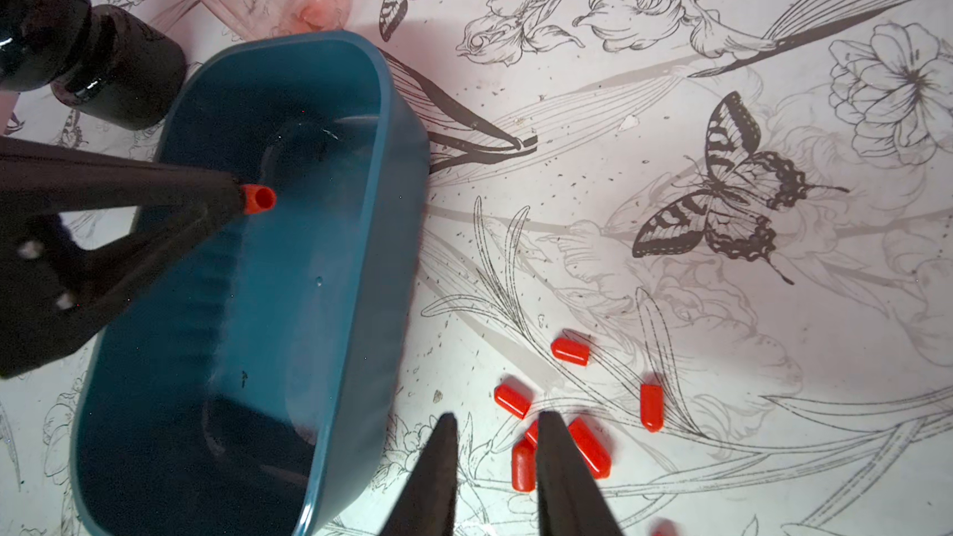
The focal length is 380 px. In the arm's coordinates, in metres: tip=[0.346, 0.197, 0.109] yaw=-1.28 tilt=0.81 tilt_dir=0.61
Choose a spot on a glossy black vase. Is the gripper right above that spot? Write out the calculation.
Glossy black vase: pixel (111, 65)
Spot straight below the gripper: (562, 390)
Gap right in the image: about -0.344 m
Gap up in the image: about 0.218 m
Image right, in the arm's axes = (cos(yaw), sin(yaw)) = (cos(-1.28), sin(-1.28)) = (0.287, -0.958)
Image up, in the arm's axes = (-sin(yaw), cos(yaw)) = (0.958, 0.287)
Move = gap right * image right + gap up * image up = -0.344 * (0.287, -0.958) + 0.218 * (0.958, 0.287) = (0.110, 0.392) m
New position = tip + move = (0.346, 0.197) + (0.110, 0.392) = (0.456, 0.589) m
Distance to move = sqrt(0.110^2 + 0.392^2) = 0.407 m
Lined up (within 0.02 m)? 0.407 >= 0.02, so no
